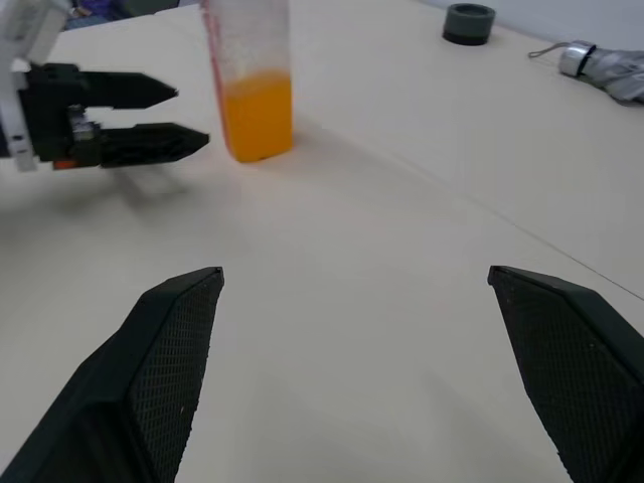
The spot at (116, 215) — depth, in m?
Approximately 0.285 m.
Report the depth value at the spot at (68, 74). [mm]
Approximately 259 mm.
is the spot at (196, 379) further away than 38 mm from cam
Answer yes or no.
Yes.
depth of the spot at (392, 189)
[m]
Approximately 0.317 m.
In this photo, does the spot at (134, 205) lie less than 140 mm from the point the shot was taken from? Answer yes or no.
No.
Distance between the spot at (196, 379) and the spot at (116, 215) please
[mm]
Approximately 241 mm.
